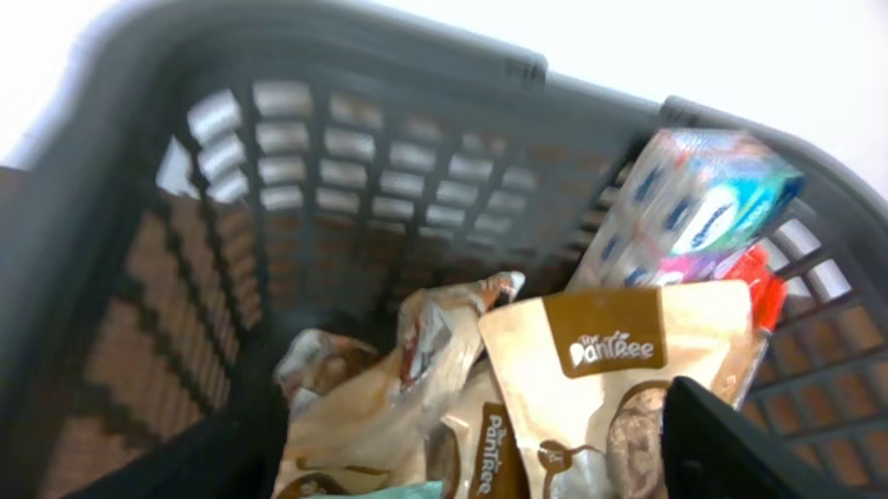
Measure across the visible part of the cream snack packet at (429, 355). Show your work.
Real size ~ 17.2 cm
Edges: (319, 475), (507, 273)
Size in the image = sqrt((507 - 319)**2 + (475 - 273)**2) = 276 px
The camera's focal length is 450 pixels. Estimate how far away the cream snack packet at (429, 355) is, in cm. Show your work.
Distance from the camera = focal length * real size / size in the image = 450 * 17.2 / 276 = 28.0 cm
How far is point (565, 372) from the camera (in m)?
0.300
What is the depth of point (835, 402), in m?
0.287
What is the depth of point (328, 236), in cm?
30.0
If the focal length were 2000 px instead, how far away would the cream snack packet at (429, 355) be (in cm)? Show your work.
Distance from the camera = focal length * real size / size in the image = 2000 * 17.2 / 276 = 124.6 cm
